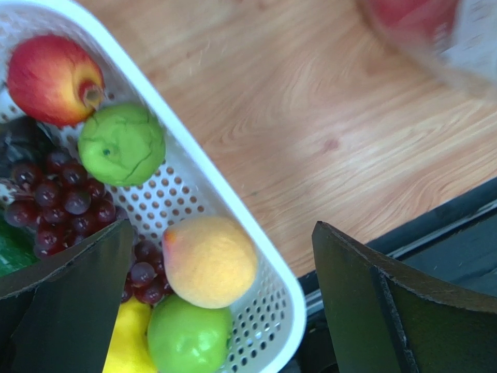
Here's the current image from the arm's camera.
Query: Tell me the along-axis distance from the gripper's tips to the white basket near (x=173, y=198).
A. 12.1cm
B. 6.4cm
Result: A
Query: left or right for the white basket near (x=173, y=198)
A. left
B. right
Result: A
